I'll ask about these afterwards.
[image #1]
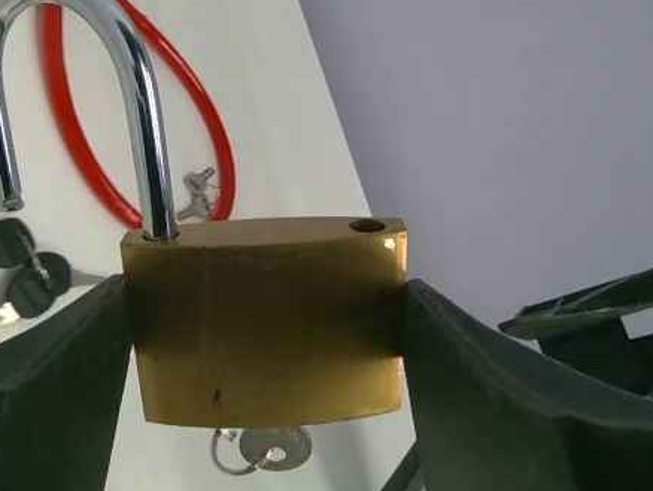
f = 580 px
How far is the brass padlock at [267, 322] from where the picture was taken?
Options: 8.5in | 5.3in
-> 5.3in
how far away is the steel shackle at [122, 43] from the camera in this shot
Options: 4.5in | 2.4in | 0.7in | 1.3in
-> 4.5in
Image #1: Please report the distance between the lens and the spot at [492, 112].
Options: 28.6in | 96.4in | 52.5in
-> 28.6in
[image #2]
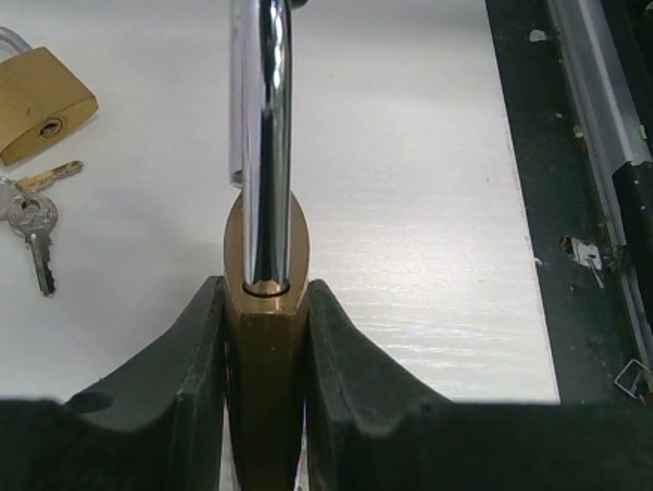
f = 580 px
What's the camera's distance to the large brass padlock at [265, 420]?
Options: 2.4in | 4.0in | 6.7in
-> 4.0in
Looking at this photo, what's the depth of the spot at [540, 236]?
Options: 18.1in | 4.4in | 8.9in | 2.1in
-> 8.9in
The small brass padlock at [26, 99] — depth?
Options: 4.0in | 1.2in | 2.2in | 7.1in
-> 7.1in
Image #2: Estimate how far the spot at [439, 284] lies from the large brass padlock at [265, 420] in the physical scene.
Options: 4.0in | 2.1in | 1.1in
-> 4.0in
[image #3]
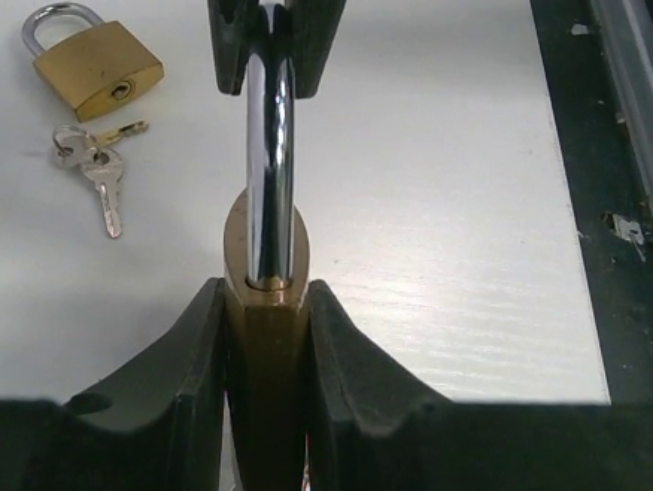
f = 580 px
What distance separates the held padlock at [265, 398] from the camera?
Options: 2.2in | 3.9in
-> 3.9in
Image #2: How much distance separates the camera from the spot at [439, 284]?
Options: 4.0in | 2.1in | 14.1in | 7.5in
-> 7.5in
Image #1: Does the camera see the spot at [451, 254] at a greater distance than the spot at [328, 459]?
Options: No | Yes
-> Yes
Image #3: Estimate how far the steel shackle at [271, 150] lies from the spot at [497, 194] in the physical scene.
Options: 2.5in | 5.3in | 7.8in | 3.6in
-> 5.3in
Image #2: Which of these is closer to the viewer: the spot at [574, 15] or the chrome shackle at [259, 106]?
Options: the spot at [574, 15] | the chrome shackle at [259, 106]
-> the chrome shackle at [259, 106]
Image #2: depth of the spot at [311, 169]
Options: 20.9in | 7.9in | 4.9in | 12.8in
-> 7.9in
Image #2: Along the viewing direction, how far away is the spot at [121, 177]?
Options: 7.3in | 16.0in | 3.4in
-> 7.3in
